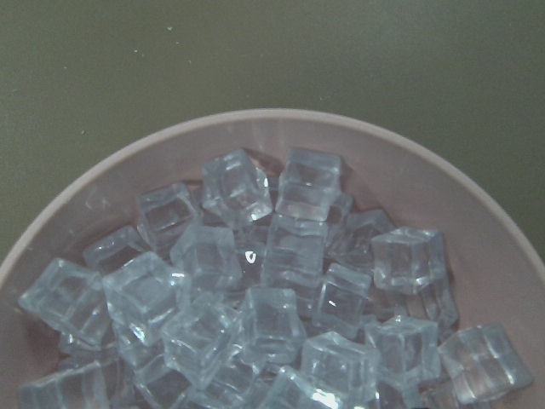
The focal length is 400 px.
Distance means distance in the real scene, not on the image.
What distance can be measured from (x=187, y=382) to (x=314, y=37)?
20.9 centimetres

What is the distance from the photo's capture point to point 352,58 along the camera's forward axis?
0.250 m

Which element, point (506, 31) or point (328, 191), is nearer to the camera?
point (328, 191)

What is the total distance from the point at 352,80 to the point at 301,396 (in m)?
0.183

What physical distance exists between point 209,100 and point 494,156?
178 mm

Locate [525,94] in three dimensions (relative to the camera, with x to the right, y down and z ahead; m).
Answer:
(0.160, -0.071, 0.250)

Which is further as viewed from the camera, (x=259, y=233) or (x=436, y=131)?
(x=436, y=131)

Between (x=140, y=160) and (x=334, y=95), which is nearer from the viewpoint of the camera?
(x=140, y=160)

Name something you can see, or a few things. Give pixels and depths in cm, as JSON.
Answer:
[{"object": "ice", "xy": [272, 290], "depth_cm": 16.8}]

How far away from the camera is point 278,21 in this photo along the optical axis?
0.825ft

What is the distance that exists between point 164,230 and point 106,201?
1.03 inches

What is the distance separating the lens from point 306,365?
162 mm

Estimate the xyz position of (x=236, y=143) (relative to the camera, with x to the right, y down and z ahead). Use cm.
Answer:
(-1.4, -2.4, 15.1)

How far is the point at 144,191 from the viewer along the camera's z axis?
6.32 inches

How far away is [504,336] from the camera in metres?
0.161

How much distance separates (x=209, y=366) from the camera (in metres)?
0.155

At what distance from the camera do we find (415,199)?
0.165m

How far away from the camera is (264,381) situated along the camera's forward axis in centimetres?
16.3
